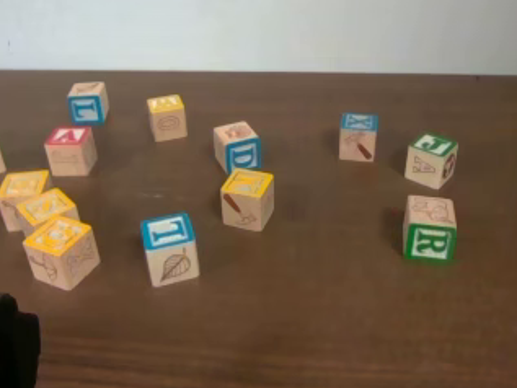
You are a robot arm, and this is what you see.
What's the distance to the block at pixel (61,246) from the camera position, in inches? About 12.6in
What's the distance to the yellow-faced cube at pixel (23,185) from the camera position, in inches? About 14.7in
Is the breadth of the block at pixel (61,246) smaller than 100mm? Yes
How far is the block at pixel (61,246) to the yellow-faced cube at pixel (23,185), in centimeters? About 8.1cm
